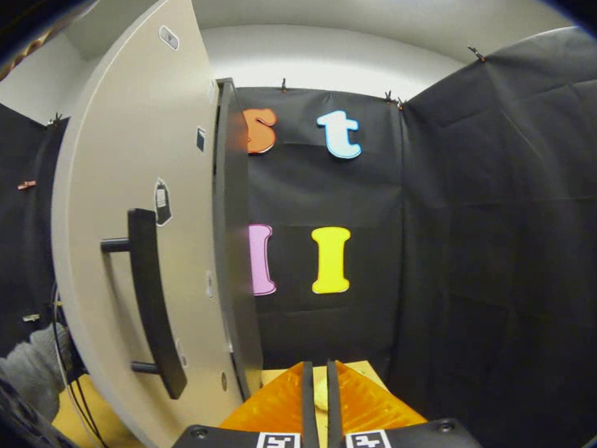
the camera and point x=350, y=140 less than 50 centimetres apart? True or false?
false
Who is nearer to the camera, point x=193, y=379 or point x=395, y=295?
point x=193, y=379
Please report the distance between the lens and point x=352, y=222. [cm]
Depth: 106.1 centimetres.
